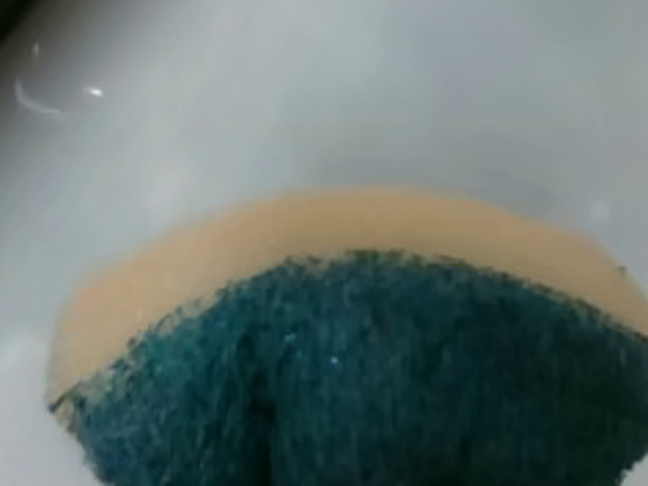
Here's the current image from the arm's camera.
What's the camera depth reading for pixel <130, 152>?

Approx. 14.1 cm.

how far is it pixel <100, 97> to pixel <223, 111>

Approx. 1.9 cm.

In three-dimensional space, how far apart are pixel <130, 152> and pixel <418, 12>?

Approx. 5.2 cm.

